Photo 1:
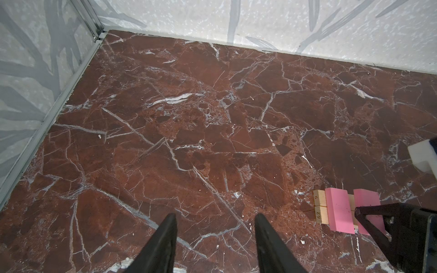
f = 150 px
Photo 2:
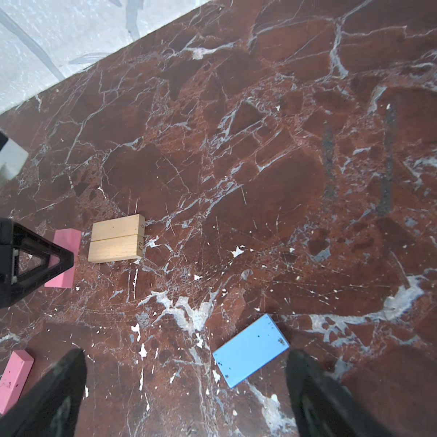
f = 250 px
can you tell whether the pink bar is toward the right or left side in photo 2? Left
